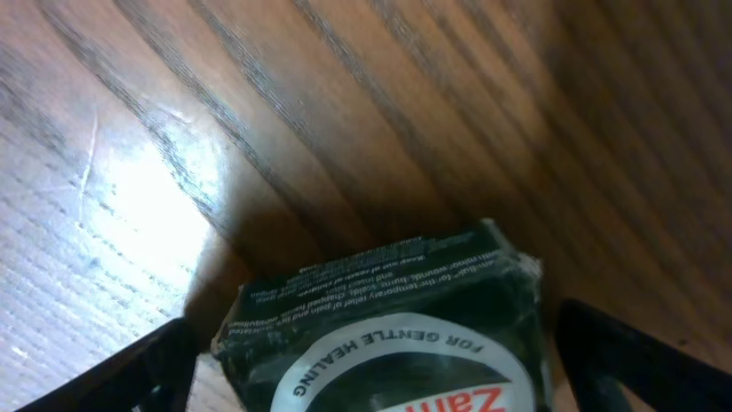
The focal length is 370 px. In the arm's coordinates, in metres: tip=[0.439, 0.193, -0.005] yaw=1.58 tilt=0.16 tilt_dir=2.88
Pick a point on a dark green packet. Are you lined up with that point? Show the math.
Dark green packet: at (397, 330)
Going straight down, the gripper lands at: (361, 340)
Gap right in the image ~ 0.006 m
Gap up in the image ~ 0.018 m
Image right, in the arm's axes = (cos(yaw), sin(yaw)) = (cos(1.58), sin(1.58)) = (-0.009, 1.000)
Image up, in the arm's axes = (-sin(yaw), cos(yaw)) = (-1.000, -0.009)
Move = gap right * image right + gap up * image up = 0.006 * (-0.009, 1.000) + 0.018 * (-1.000, -0.009) = (-0.018, 0.006) m
New position = tip + move = (0.439, 0.193) + (-0.018, 0.006) = (0.421, 0.199) m
Length of the move = sqrt((-0.018)**2 + 0.006**2) = 0.019 m
Lined up (within 0.02 m)? 0.019 < 0.02, so yes
